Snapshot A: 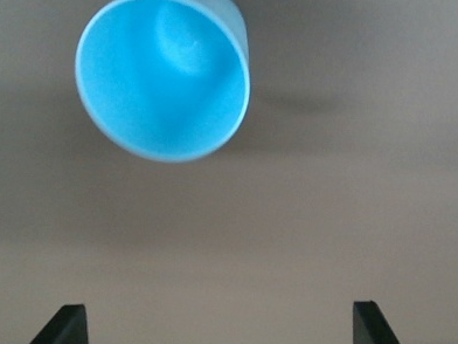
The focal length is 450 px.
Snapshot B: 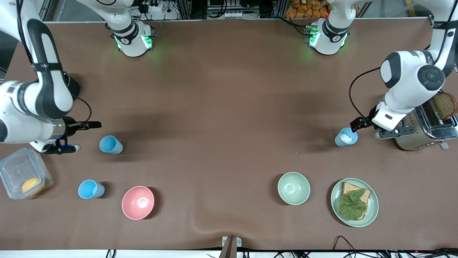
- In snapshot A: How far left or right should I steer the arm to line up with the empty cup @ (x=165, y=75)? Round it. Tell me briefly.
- Maybe 4cm to the left.
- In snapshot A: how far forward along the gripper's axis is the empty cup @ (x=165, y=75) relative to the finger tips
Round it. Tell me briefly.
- Something like 13cm.
